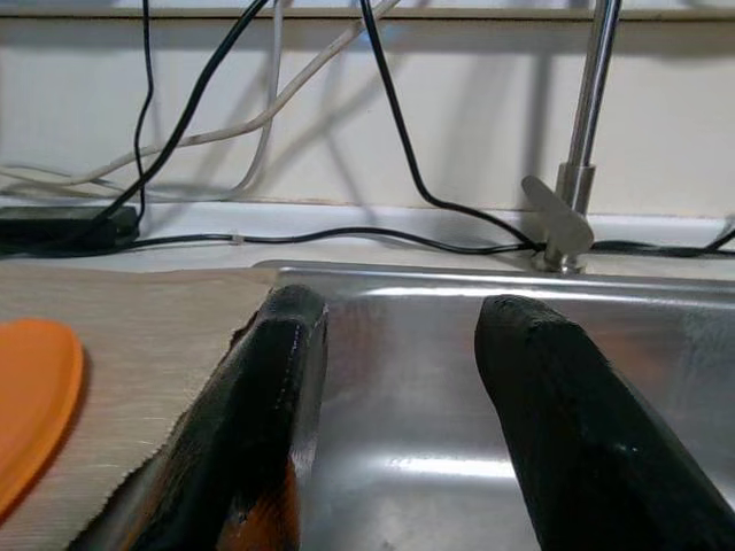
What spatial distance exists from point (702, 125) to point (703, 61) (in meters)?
0.054

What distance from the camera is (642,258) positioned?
0.427 m

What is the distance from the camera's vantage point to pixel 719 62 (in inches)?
15.22

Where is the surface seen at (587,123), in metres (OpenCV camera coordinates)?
(0.171, -0.115, 0.355)

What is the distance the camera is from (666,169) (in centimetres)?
42.3

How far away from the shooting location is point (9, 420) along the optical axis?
0.182m

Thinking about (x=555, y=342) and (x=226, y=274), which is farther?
(x=226, y=274)

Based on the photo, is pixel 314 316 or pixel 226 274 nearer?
pixel 314 316

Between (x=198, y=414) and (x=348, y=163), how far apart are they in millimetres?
403

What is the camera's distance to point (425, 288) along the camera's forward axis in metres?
0.372

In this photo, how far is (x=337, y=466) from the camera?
0.388 m

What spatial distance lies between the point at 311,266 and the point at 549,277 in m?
0.197

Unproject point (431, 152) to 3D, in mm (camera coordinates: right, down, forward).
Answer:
(60, -113, 435)

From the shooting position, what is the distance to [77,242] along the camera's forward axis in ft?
1.356

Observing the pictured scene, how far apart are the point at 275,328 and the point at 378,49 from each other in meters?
0.293

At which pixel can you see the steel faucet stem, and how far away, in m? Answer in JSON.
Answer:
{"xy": [593, 116], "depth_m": 0.352}

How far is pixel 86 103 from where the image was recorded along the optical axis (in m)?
0.435

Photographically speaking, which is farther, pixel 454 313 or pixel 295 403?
pixel 454 313
